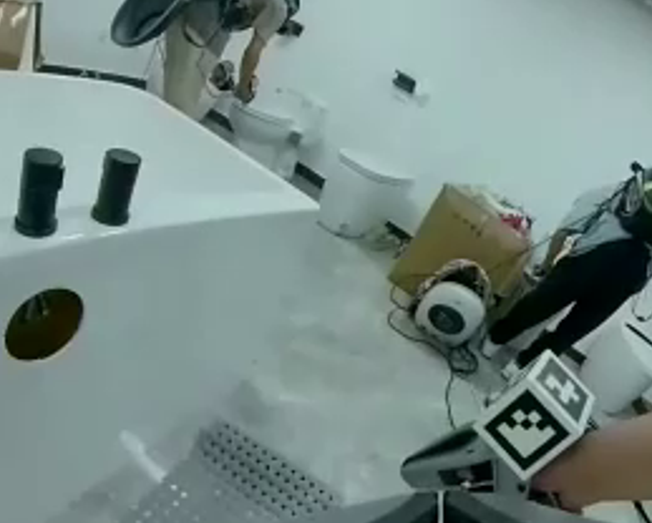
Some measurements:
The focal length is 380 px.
Question: Estimate the distance from the camera to the mat near (232, 476). Report lengths in metres.
Answer: The z-distance from the camera to the mat near (232, 476) is 0.82 m.

Question: How far does the point at (466, 353) lie from the point of view of this shot (metres)?
Answer: The distance from the camera to the point at (466, 353) is 1.79 m.

Question: Checking: how far is the point at (499, 313) from my camera right now (metres)?
Answer: The point at (499, 313) is at a depth of 1.82 m.

Question: Depth estimate for the point at (492, 318), please. Report lengths in metres.
Answer: The estimated depth of the point at (492, 318) from the camera is 1.88 m.

Question: How far does the point at (585, 313) lie from the point of view of this shot (metres)?
Answer: The point at (585, 313) sits 1.18 m from the camera.

Question: Range to the point at (104, 456) (metres)?
Answer: The depth of the point at (104, 456) is 0.66 m.

Question: How far back from the lens is the point at (565, 328) (metres)?
Answer: The point at (565, 328) sits 1.28 m from the camera.

